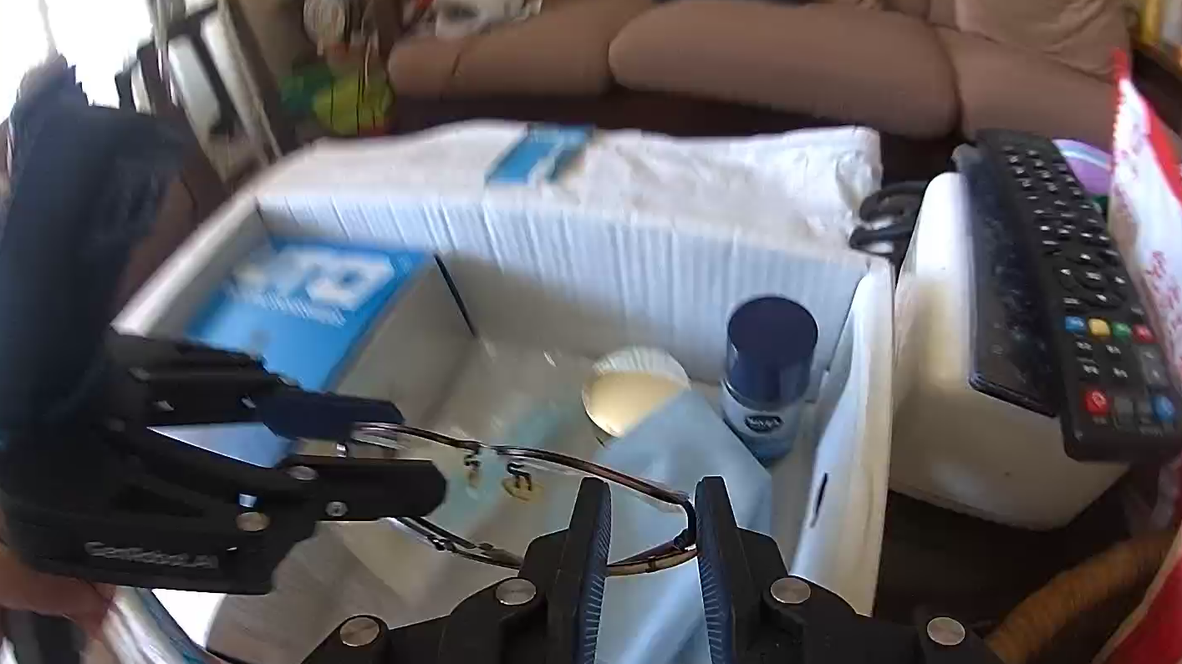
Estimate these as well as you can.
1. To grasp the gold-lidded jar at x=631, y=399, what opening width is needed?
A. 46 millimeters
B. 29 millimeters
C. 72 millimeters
A
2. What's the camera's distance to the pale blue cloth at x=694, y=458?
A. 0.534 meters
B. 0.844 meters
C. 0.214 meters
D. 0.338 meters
C
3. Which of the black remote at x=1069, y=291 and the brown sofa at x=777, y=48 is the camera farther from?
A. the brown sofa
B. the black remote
A
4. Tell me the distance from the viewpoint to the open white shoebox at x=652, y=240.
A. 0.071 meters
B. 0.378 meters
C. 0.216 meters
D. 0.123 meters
C
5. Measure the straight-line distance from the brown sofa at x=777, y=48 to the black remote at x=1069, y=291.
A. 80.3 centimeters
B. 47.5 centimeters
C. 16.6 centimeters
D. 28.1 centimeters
A
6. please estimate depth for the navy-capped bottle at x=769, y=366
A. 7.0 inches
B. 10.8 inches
A
